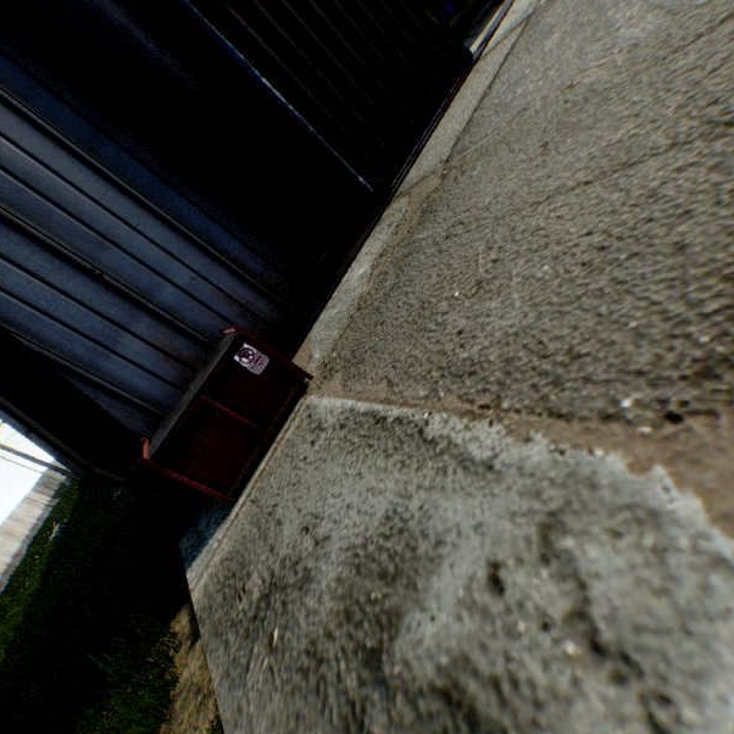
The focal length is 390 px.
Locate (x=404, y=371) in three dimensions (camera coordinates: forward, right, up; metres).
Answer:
(3.69, 0.35, -0.04)

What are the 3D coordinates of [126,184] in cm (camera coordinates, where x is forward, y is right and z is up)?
(569, -355, 269)

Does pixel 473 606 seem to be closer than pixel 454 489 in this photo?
Yes

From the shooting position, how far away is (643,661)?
1.39 metres

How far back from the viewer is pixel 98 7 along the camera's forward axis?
590 cm

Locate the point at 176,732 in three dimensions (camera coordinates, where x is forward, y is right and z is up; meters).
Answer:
(4.38, -2.11, -4.04)

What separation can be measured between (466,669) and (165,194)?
6.80 meters

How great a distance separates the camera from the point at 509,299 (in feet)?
10.2

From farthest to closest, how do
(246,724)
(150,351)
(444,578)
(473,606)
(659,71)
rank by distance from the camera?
1. (150,351)
2. (659,71)
3. (246,724)
4. (444,578)
5. (473,606)

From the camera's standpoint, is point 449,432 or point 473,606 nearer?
point 473,606

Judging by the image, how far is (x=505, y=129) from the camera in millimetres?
5213

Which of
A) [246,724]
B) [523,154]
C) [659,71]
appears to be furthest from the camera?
[523,154]

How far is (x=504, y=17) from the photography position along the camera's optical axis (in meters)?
9.33

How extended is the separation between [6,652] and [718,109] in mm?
20152

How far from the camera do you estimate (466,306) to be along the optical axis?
3.51 m

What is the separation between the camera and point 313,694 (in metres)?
2.38

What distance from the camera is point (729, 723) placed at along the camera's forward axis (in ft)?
3.88

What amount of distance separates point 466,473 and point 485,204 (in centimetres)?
325

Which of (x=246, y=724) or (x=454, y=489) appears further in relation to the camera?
(x=246, y=724)

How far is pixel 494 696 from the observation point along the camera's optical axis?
65.8 inches

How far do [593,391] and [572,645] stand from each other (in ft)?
3.87

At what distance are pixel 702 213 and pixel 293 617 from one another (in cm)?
373

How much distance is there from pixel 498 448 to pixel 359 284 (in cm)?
432
